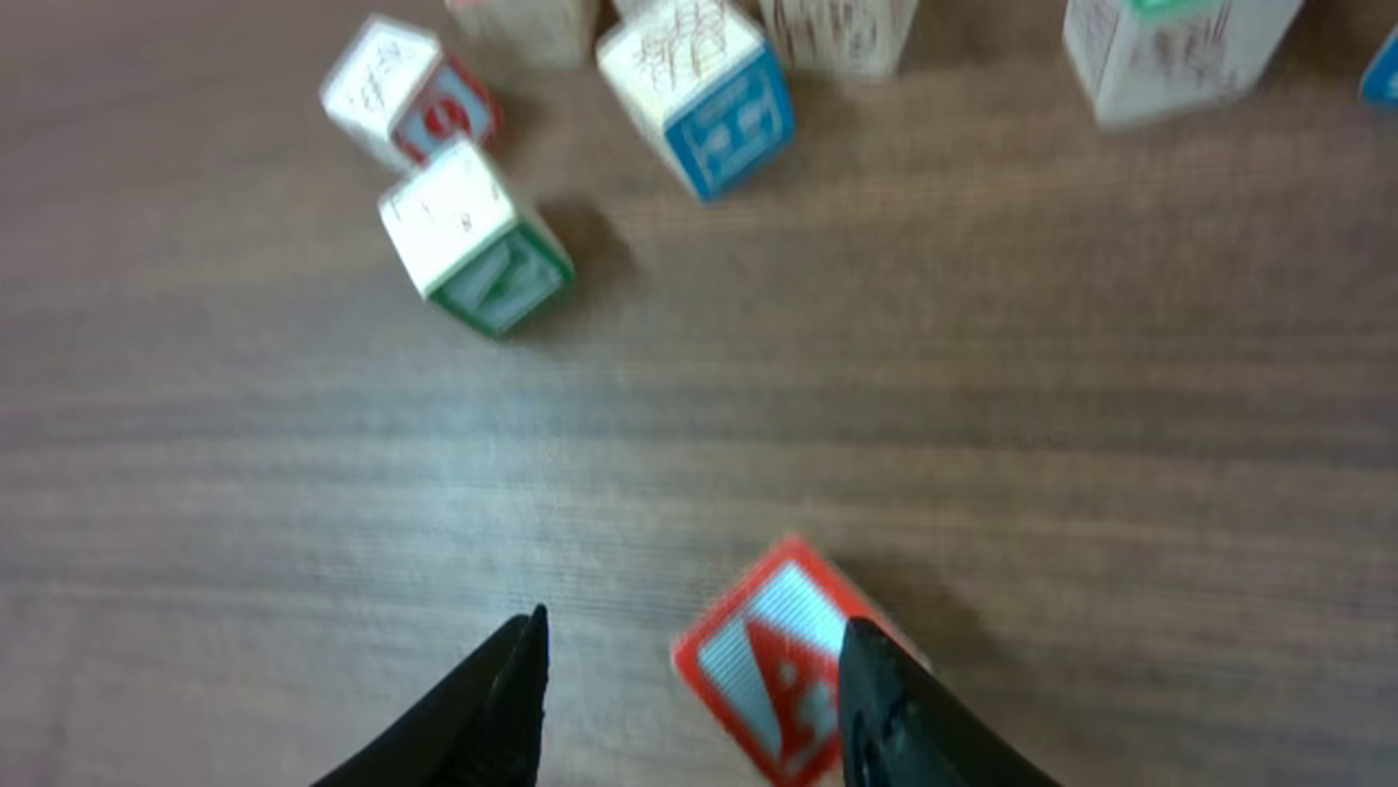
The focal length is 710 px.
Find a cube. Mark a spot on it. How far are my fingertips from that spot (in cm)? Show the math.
Where the fingertips would meet: at (690, 651), depth ≈ 9.5 cm
Cube: at (477, 248), depth ≈ 15.9 cm
Forward = object depth − fingertip depth = 15.9 − 9.5 = 6.4 cm
Right of the fingertips ≈ -4.8 cm
Down from the fingertips ≈ -6.7 cm
Straight-line distance = √(forward² + right² + down²) = √(6.4² + (-4.8)² + (-6.7)²) = 10.4 cm
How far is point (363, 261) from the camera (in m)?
0.213
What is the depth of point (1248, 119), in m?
0.143
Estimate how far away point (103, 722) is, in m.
0.190
